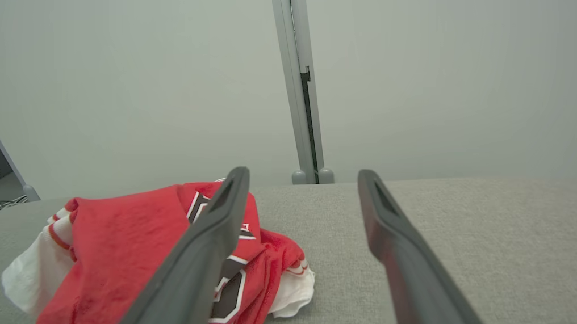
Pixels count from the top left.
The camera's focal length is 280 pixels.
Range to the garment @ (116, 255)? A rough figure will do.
around 0.16m
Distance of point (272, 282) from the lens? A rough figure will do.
around 0.21m
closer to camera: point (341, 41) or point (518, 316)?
point (518, 316)
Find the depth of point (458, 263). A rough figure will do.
around 0.24m
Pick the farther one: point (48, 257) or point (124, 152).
point (124, 152)
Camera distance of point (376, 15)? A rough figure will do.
around 0.53m
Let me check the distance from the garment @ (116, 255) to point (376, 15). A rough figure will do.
around 0.58m
